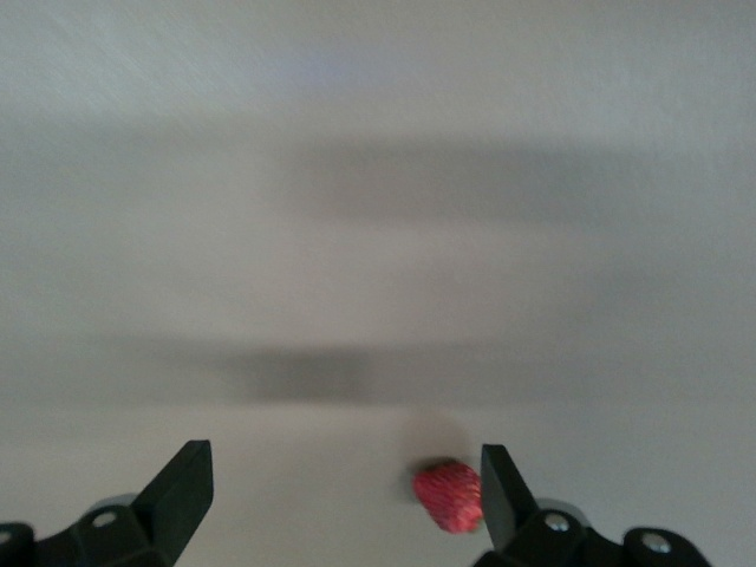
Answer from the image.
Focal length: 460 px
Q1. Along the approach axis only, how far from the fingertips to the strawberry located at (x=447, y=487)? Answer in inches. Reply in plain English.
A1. Something like 2.1 inches.

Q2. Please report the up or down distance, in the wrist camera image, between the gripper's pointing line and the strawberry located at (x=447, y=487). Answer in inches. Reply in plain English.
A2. 1.8 inches down.

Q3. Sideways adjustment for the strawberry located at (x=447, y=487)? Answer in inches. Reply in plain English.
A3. About 1.7 inches right.

